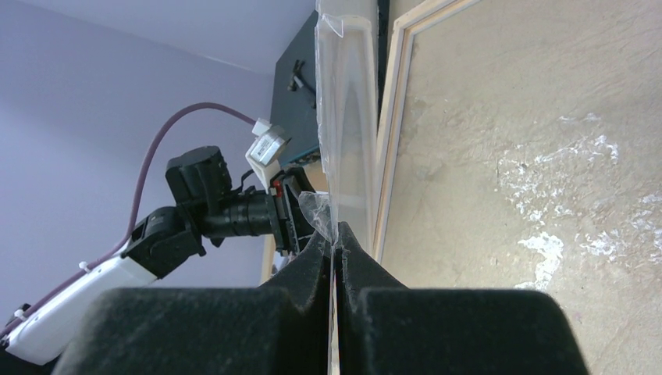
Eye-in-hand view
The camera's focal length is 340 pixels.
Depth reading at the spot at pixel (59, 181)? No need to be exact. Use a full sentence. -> As far as I can tell, the spot at pixel (59, 181) is 766 millimeters from the camera.
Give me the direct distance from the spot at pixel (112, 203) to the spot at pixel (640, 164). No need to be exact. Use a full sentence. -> In the real scene, the spot at pixel (112, 203) and the spot at pixel (640, 164) are separated by 945 millimeters, point to point.
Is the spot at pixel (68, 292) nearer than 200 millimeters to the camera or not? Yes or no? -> No.
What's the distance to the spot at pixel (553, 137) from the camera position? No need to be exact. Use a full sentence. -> The distance between the lens and the spot at pixel (553, 137) is 252 millimeters.
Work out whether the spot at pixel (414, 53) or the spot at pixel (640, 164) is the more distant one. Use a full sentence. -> Between the spot at pixel (414, 53) and the spot at pixel (640, 164), the object deeper in the scene is the spot at pixel (414, 53).
